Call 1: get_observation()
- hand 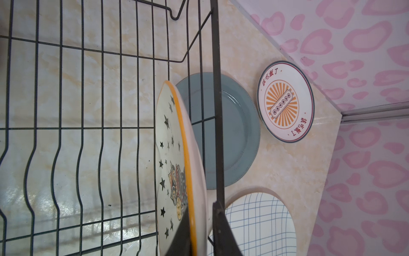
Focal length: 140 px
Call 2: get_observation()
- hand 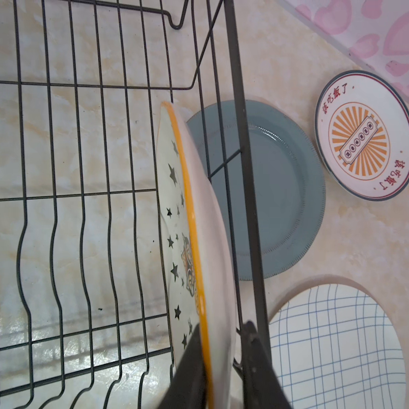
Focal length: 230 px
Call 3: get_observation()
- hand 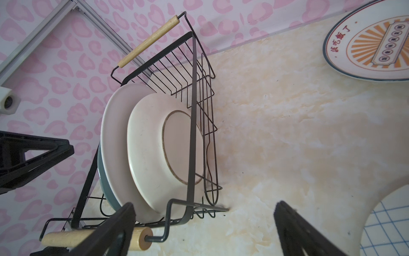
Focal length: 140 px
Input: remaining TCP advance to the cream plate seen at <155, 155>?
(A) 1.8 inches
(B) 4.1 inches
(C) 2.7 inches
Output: (B) 4.1 inches
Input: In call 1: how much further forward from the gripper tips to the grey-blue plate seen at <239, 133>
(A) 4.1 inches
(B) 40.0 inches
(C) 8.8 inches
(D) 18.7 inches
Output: (C) 8.8 inches
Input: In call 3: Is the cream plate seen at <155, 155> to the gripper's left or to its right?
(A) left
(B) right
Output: (A) left
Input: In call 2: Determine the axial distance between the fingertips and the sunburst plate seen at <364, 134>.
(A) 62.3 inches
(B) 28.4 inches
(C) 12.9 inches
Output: (C) 12.9 inches
